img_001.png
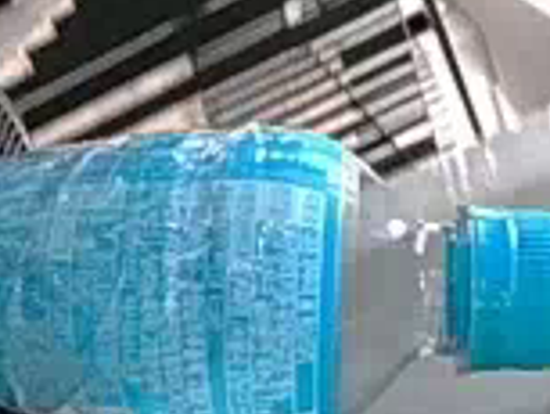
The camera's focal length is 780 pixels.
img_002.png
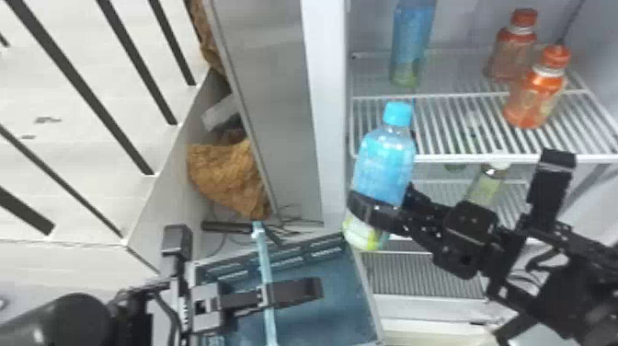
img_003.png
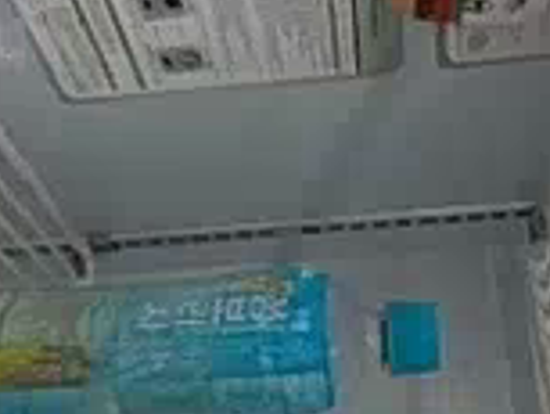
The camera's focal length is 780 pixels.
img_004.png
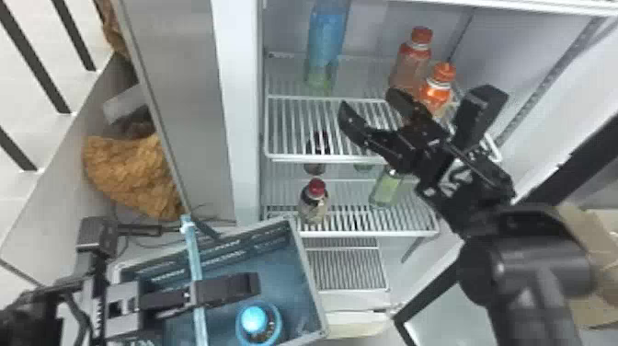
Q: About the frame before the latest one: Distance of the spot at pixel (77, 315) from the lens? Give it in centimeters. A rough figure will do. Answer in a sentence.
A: I'd estimate 32 centimetres.
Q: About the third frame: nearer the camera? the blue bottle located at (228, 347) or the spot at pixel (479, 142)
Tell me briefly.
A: Going with the blue bottle located at (228, 347).
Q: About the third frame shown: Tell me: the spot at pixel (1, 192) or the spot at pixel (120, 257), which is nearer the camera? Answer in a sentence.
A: That's the spot at pixel (1, 192).
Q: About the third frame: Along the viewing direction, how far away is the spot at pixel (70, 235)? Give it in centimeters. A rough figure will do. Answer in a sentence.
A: I'd estimate 47 centimetres.
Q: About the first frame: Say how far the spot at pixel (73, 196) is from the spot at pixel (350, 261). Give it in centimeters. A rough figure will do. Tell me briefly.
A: approx 5 centimetres
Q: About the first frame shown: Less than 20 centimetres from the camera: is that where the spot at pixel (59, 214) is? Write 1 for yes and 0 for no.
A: 1
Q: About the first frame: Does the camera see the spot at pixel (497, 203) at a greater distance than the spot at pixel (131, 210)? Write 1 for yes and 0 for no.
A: 1
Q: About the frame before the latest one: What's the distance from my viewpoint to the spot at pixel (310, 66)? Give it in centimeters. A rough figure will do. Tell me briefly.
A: Roughly 37 centimetres.
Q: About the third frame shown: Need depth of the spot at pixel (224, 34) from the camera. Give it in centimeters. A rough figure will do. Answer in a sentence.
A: That's 35 centimetres.
